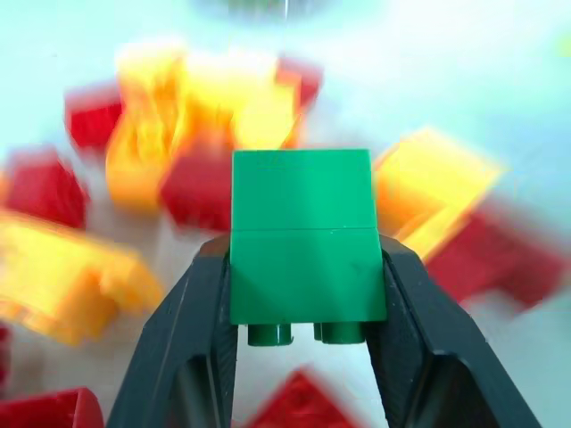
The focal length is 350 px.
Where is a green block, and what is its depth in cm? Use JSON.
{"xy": [303, 234], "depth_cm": 7.8}
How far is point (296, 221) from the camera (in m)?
0.079
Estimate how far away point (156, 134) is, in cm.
17.4
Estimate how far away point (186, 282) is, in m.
0.070
